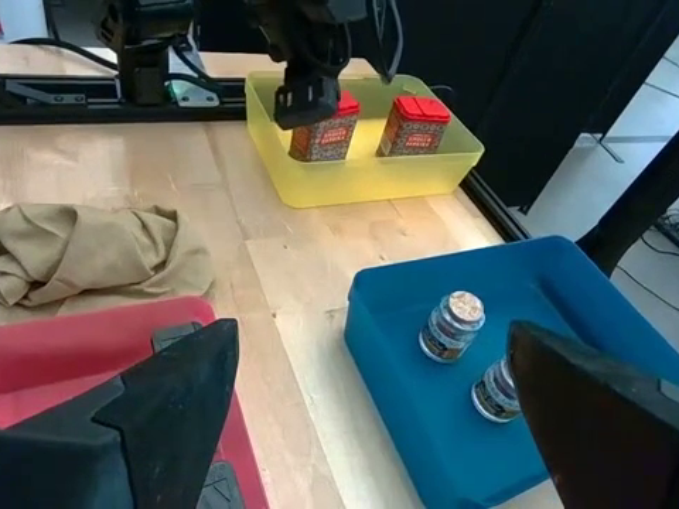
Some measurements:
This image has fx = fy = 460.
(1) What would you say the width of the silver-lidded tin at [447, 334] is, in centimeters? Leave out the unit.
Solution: 3.9
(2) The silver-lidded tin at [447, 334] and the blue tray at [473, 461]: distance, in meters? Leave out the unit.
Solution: 0.099
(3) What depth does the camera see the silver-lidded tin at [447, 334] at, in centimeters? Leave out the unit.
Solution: 38.0
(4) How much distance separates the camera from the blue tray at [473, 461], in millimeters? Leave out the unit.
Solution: 349
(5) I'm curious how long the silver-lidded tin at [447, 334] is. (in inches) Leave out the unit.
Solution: 2.6
